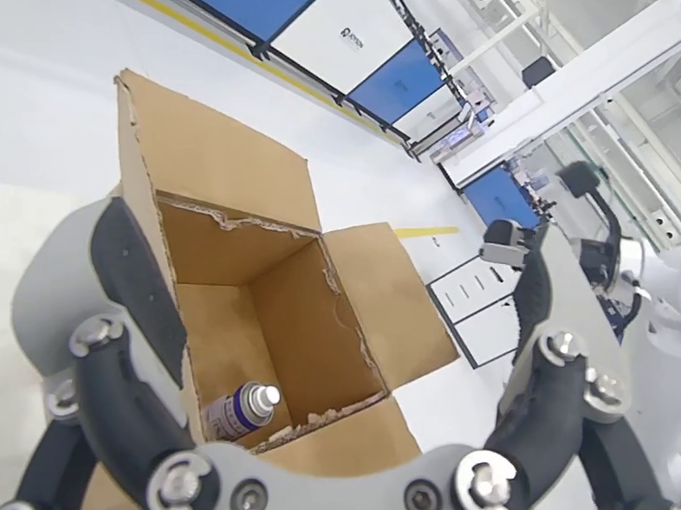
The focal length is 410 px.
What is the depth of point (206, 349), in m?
0.515
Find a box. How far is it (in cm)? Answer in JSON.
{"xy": [333, 318], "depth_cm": 56.0}
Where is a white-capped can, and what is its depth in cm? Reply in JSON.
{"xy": [241, 413], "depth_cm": 39.4}
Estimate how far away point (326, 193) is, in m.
2.881
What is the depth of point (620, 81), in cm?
618.9
